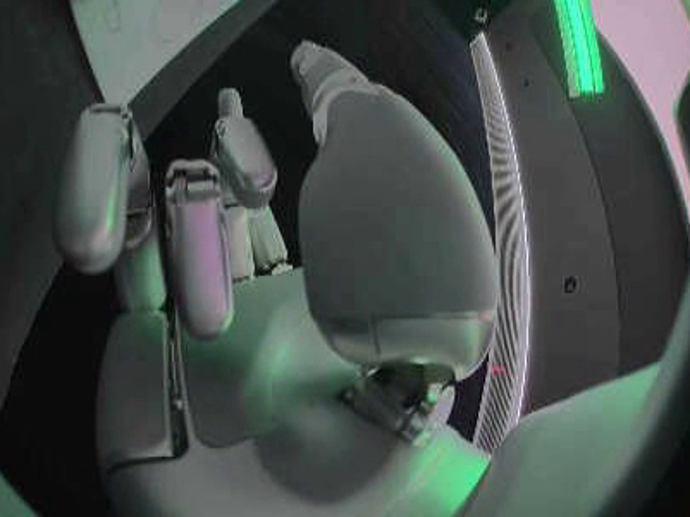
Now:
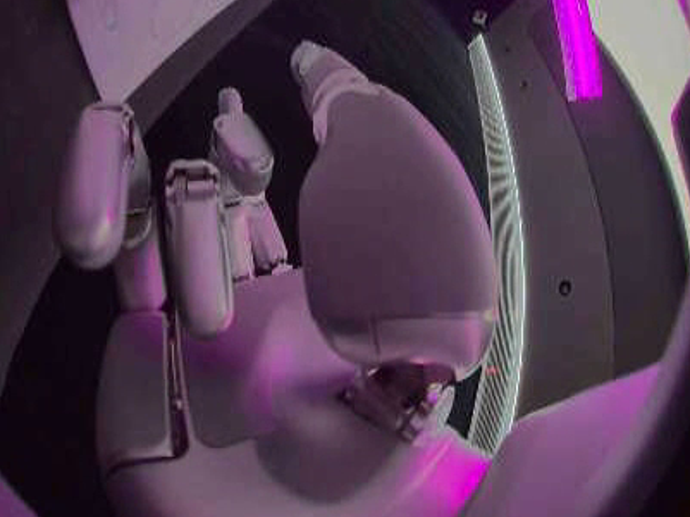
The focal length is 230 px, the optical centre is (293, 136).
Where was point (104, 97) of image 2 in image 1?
[107, 100]
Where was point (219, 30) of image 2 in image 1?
[221, 32]
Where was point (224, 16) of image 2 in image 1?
[226, 19]
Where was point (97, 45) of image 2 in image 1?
[100, 48]
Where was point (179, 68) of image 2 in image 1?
[182, 70]
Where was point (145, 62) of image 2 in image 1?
[147, 65]
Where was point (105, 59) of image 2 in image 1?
[108, 61]
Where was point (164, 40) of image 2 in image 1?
[166, 43]
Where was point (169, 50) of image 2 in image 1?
[171, 53]
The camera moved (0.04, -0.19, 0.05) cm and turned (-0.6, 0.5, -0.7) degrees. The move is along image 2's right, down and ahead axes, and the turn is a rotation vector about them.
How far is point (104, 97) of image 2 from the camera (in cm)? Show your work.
Same point in image 1: (107, 100)
Lens distortion: too large to triangulate
Depth by eye ≈ 14.4 cm
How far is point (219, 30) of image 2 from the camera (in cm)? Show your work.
Same point in image 1: (221, 32)
Lens distortion: too large to triangulate
Depth by eye ≈ 30.9 cm
